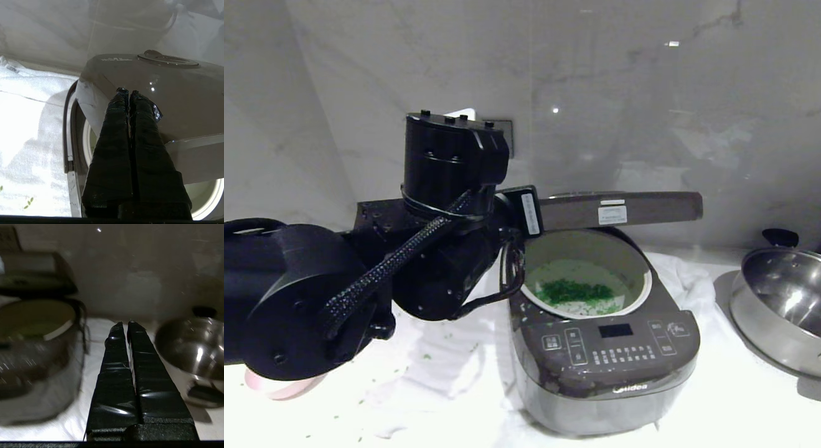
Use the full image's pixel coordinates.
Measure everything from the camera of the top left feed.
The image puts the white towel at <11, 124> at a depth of 45 cm.
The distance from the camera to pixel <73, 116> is 32 cm.
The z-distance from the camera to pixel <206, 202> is 29 cm.
